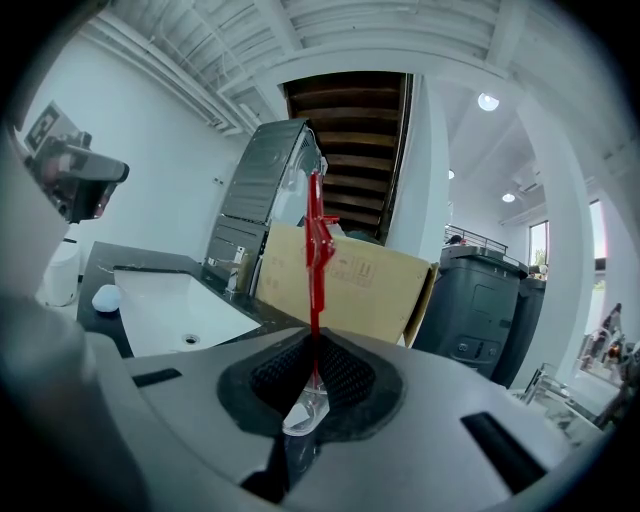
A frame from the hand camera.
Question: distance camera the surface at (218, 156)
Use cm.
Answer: around 201.4 centimeters

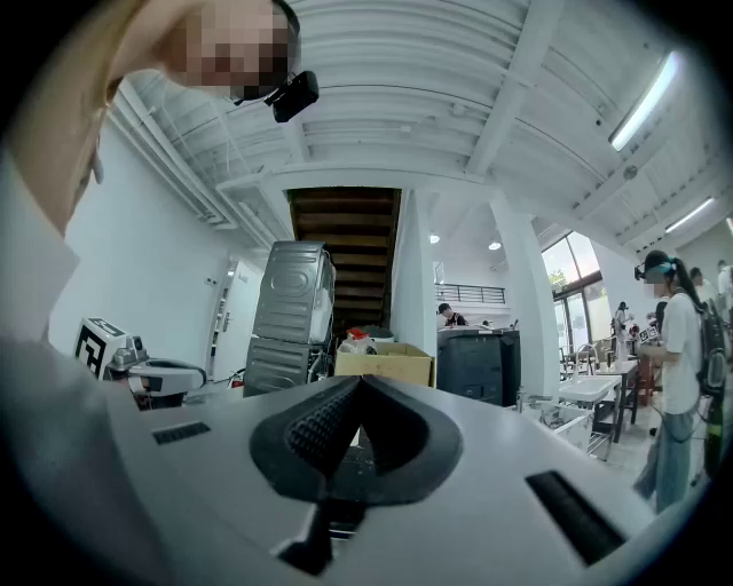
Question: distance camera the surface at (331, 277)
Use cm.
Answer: around 172.1 centimeters

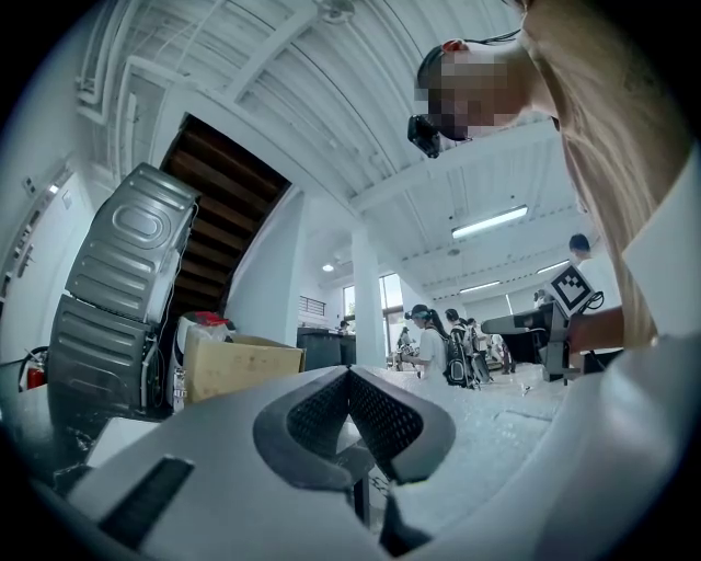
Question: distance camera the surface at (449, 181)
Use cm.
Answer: around 172.0 centimeters

